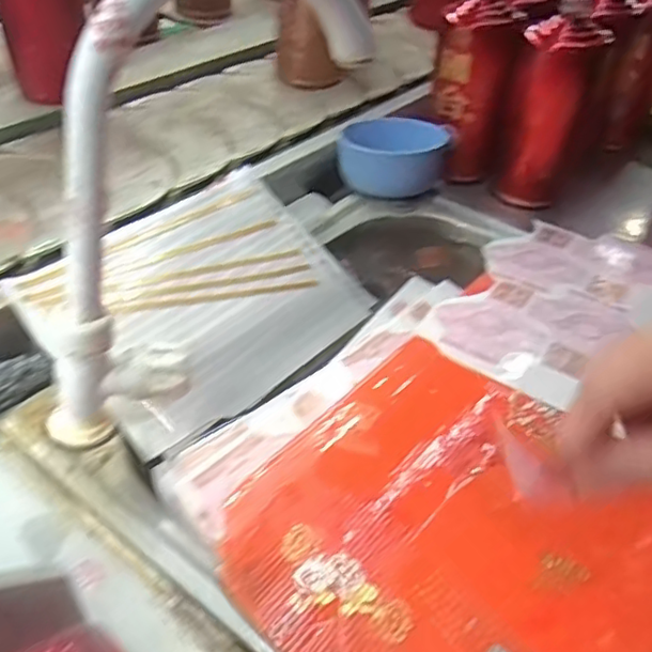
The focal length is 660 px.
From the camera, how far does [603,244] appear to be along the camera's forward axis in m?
0.612

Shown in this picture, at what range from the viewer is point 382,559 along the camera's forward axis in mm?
375

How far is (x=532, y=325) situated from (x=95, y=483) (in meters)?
0.349

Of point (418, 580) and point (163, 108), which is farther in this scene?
point (163, 108)

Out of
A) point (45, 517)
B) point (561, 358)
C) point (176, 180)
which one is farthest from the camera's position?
point (176, 180)

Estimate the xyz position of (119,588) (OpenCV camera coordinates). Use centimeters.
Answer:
(-11.5, 14.6, 36.5)

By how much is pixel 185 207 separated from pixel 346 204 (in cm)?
16.0

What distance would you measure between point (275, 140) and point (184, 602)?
0.465 meters

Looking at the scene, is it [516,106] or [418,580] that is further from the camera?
[516,106]

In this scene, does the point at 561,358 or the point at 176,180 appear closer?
the point at 561,358

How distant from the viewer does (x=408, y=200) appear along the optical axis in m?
0.666

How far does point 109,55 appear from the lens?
30.2cm

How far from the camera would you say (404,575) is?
36.8cm

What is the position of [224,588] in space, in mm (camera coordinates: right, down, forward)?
(-55, 143, 358)

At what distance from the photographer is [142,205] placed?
58.7 centimetres

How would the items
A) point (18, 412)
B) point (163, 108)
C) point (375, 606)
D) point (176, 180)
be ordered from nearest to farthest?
point (375, 606)
point (18, 412)
point (176, 180)
point (163, 108)

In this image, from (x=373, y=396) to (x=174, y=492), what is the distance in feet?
0.497

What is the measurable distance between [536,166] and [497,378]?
275mm

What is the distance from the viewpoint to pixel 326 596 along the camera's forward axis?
0.356 m

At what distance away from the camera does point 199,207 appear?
1.870 ft

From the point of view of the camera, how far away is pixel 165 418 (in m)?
0.461

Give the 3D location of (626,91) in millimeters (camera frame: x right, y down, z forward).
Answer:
(326, -254, 711)

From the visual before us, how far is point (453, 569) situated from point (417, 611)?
3.3cm
